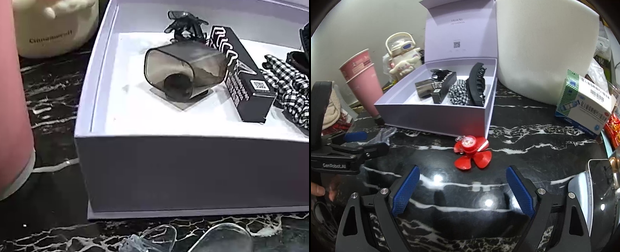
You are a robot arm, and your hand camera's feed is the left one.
Q1. How far is the black-and-white gingham scrunchie at (305, 96) from point (233, 68)? A rough figure will do.
A1. about 0.06 metres

Q2. For this image, determine the depth of the black-and-white gingham scrunchie at (305, 96). A rough figure will do.
A2. about 0.20 metres

Q3. What's the distance from my viewpoint to point (66, 107)? A rough figure will do.
A3. about 0.22 metres

Q4. So how much further back is the black carton at (241, 79) than point (87, 117), then? A rough figure will do.
A4. about 0.08 metres

Q5. How far do you reckon the black carton at (241, 79) is from the smoky translucent case at (185, 72)? A rough figure will do.
A5. about 0.04 metres

Q6. Which one is closer to the lens, the smoky translucent case at (185, 72) or point (11, 220), in this image?
A6. point (11, 220)

